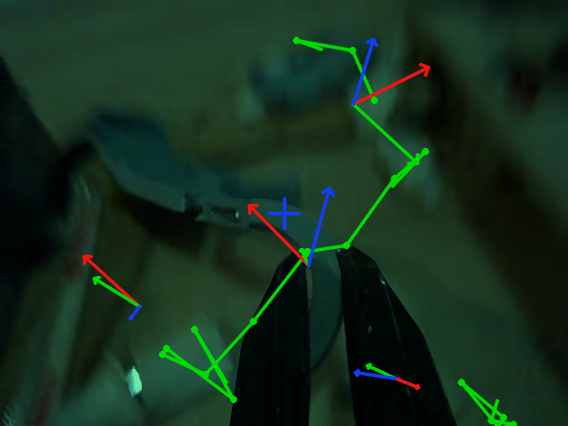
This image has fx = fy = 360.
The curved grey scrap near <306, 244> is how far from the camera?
The camera is 10.5 cm from the curved grey scrap near <306, 244>.

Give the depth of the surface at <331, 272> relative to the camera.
I'd estimate 9.5 cm.

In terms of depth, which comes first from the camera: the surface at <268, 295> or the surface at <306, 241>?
The surface at <268, 295> is the nearer one.

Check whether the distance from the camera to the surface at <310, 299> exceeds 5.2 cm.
Yes.

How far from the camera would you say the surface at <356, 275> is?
Maybe 8.6 cm.

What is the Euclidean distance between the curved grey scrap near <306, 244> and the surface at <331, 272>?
About 1.3 cm, straight-line.

